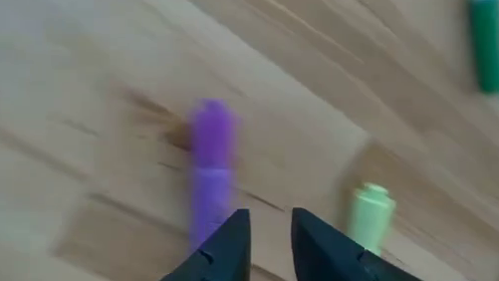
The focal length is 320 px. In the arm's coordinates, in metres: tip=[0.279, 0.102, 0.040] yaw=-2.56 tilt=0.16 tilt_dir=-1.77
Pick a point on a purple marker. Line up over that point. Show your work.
Purple marker: at (210, 170)
Where the gripper would land: (252, 177)
Error right in the picture ≈ -0.020 m
Error up in the picture ≈ 0.007 m
Picture right, in the arm's axes = (cos(yaw), sin(yaw)) = (cos(-2.56), sin(-2.56)) = (-0.836, -0.549)
Picture up, in the arm's axes = (-sin(yaw), cos(yaw)) = (0.549, -0.836)
Move = error right * picture right + error up * picture up = -0.020 * (-0.836, -0.549) + 0.007 * (0.549, -0.836) = (0.021, 0.005) m
Target = tip + move = (0.279, 0.102) + (0.021, 0.005) = (0.300, 0.107) m
Length of the move = sqrt(0.021^2 + 0.005^2) = 0.022 m
Lined up to begin with (within 0.02 m)? 0.022 >= 0.02, so no
